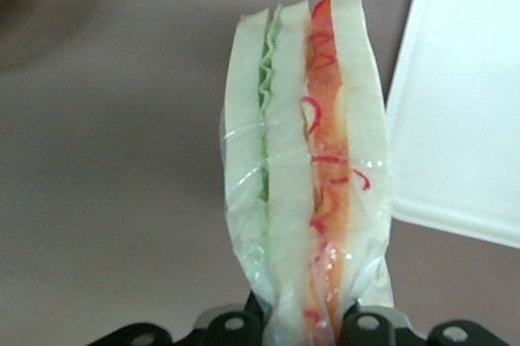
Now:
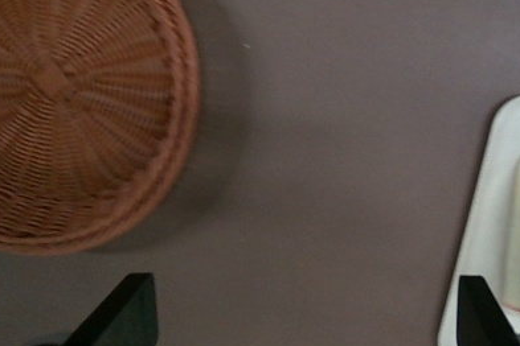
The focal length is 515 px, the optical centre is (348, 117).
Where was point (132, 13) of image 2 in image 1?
out of view
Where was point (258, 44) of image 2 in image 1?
out of view
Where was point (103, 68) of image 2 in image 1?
out of view
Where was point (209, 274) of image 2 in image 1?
[98, 97]
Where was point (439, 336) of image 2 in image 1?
hidden
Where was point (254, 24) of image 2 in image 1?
out of view
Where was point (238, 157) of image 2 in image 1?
out of view
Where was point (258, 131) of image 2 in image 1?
out of view
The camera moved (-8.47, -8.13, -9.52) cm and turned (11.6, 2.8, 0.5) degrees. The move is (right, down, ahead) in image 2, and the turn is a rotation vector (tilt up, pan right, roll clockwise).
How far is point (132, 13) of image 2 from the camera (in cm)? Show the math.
Match in image 1: out of view, so can't triangulate
Estimated depth ≈ 44.5 cm
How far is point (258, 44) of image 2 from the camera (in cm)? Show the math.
Match in image 1: out of view, so can't triangulate
Estimated depth ≈ 45.7 cm
